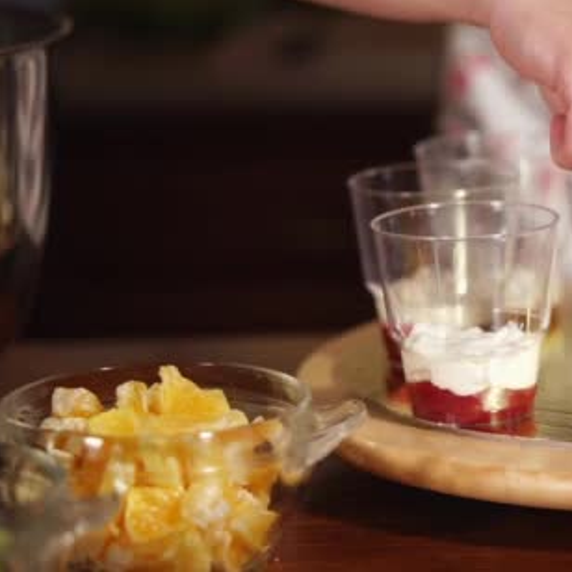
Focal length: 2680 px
The depth at the glass bowl rim seen at 28,428 is 95 centimeters.
Straight-line distance, the diced orange fruit seen at 188,398 to the white cream layer seen at 470,357: 16 centimeters.
The segment joining the glass bowl rim seen at 28,428 and the red jelly layer seen at 472,405 has a length of 21 centimeters.
The camera is separated from the spot at pixel 272,385 by 100 centimeters.
Along the camera's viewing axis, the white cream layer seen at 470,357 is 110 centimeters out.
Looking at the diced orange fruit seen at 188,398 and the glass dessert cup seen at 468,307, the one further back is the glass dessert cup.
Seen from the camera, the red jelly layer seen at 472,405 lies at a depth of 110 centimeters.
